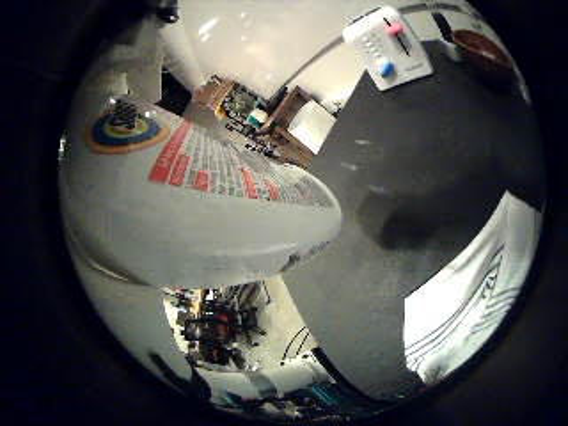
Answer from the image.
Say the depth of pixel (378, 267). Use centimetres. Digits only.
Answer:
15.2
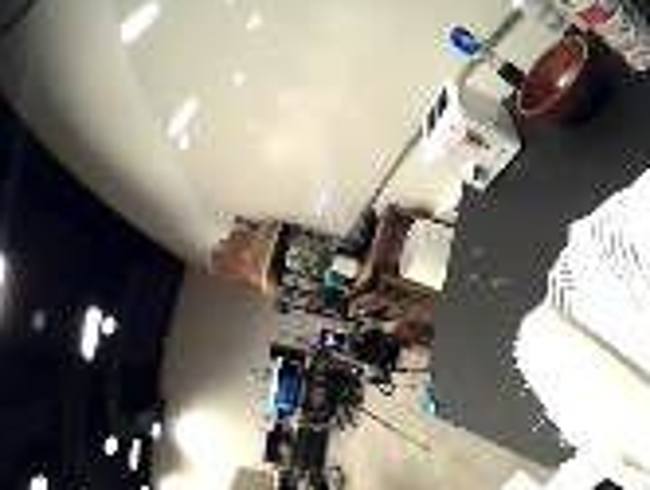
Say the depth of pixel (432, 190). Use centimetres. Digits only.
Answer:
139.2
